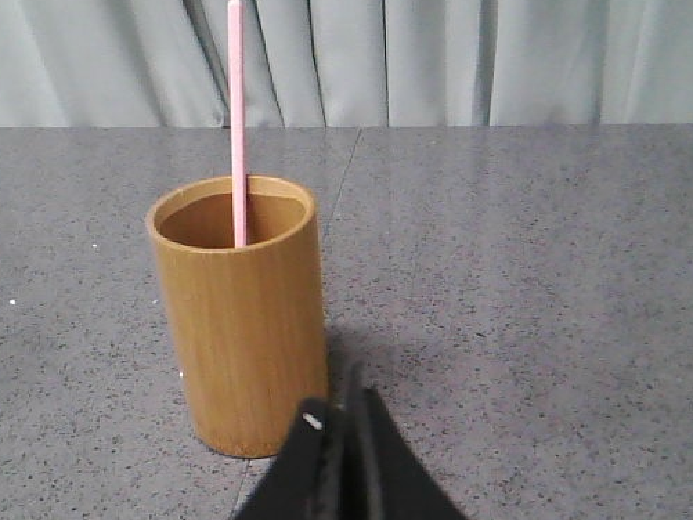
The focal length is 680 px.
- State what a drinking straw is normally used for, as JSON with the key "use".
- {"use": "sipping drinks"}
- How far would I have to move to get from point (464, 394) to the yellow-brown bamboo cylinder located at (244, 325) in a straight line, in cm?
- Straight line: 14.9 cm.
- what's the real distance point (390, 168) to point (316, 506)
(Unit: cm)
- 59.1 cm or so.
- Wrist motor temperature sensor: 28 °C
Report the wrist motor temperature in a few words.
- 28 °C
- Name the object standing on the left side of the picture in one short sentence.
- It is a yellow-brown cup.
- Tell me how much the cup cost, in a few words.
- Can't tell from the photo.
